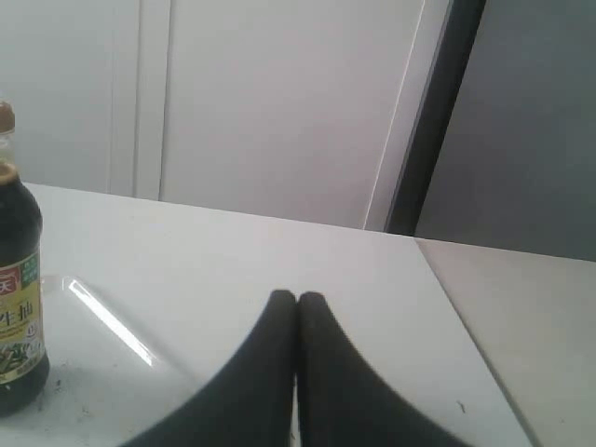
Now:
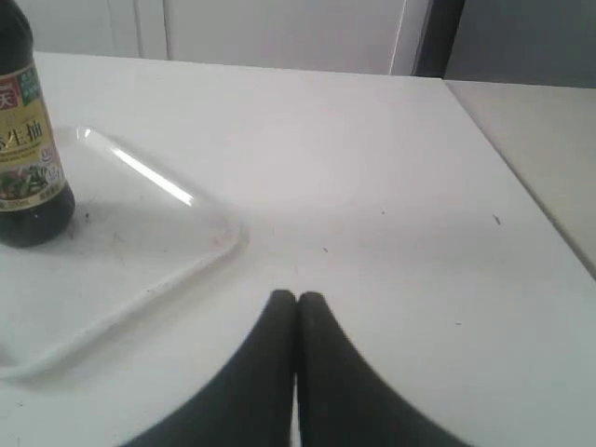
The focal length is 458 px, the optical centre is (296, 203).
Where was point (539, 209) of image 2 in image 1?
[501, 391]
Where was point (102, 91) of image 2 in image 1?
[92, 235]
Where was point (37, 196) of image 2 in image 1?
[15, 371]
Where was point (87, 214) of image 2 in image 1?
[58, 381]
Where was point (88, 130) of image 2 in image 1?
[74, 281]
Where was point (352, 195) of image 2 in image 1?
hidden
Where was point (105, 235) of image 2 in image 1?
[74, 407]
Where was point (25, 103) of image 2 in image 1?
[23, 287]
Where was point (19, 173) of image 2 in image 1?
[2, 351]
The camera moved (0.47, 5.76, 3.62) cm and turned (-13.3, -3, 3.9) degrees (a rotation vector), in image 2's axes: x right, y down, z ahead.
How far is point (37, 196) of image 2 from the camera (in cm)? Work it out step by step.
Match in image 1: (15, 371)
Lens distortion: small
With the camera's turn undone = (15, 371) rotated by (13.3, 3, -3.9) degrees = (69, 271)
Shift in y = 271 − 196 = 75 px
Pixels from centre = 271 − 203 = 68 px
Depth = (focal length × move down − pixels from centre × move ahead) / shift = (458 × 5.76 − 68 × 3.62) / 75 = (2638.08 − 246.16) / 75 = 2391.92 / 75 = 31.9 cm
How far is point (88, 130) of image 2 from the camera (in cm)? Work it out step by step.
Match in image 1: (74, 281)
Lens distortion: small
With the camera's turn undone = (74, 281) rotated by (13.3, 3, -3.9) degrees = (108, 187)
Shift in y = 187 − 130 = 57 px
Pixels from centre = 187 − 203 = -16 px
Depth = (focal length × move down − pixels from centre × move ahead) / shift = (458 × 5.76 − (-16) × 3.62) / 57 = (2638.08 − (-57.92)) / 57 = 2696 / 57 = 47.3 cm
